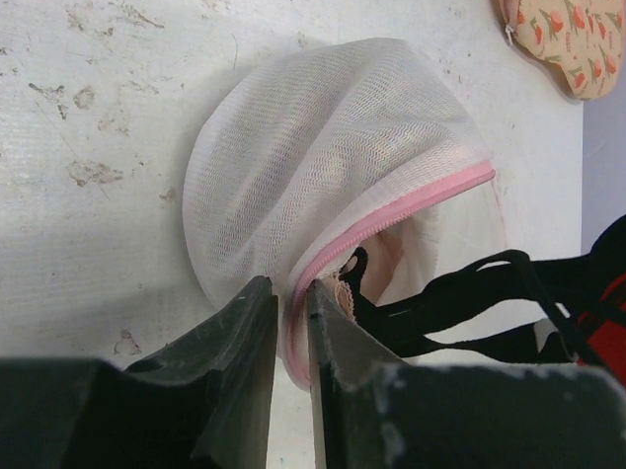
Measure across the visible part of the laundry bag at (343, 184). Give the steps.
Real size: about 13.6 cm
Opposite edges: (201, 286), (459, 103)
Apparent size = sqrt((459 - 201)^2 + (286 - 103)^2) = 316 px
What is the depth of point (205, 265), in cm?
19.0
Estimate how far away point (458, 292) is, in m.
0.24
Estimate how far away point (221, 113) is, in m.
0.20
